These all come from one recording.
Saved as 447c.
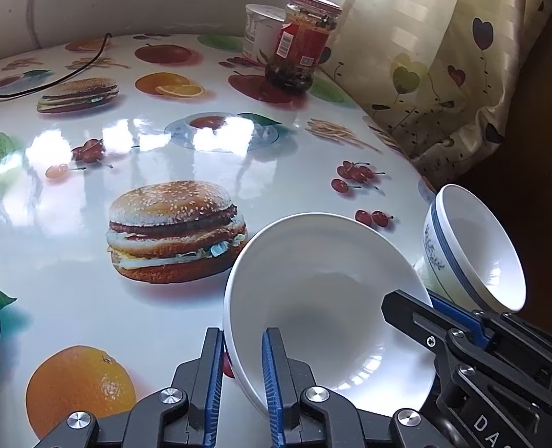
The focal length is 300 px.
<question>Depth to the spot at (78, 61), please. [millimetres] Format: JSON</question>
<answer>{"result_mm": 304}</answer>
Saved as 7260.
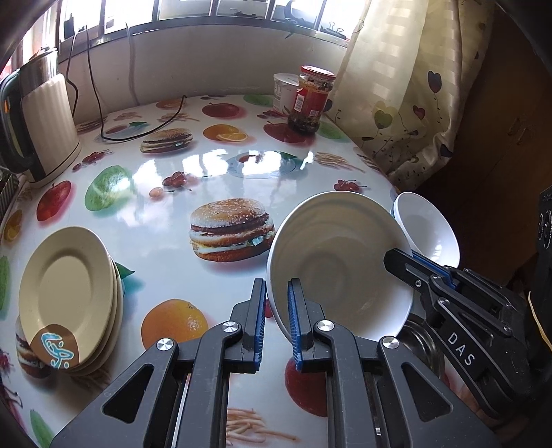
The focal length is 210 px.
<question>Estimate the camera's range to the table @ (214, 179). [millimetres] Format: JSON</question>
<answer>{"result_mm": 269}</answer>
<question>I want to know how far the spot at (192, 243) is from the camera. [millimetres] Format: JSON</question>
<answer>{"result_mm": 211}</answer>
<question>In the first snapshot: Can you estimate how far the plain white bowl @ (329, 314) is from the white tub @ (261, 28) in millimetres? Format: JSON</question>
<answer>{"result_mm": 391}</answer>
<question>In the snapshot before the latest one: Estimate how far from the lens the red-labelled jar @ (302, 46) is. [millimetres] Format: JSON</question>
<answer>{"result_mm": 321}</answer>
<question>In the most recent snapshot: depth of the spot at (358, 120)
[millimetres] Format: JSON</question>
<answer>{"result_mm": 476}</answer>
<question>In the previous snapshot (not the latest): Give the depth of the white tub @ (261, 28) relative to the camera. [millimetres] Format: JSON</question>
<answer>{"result_mm": 362}</answer>
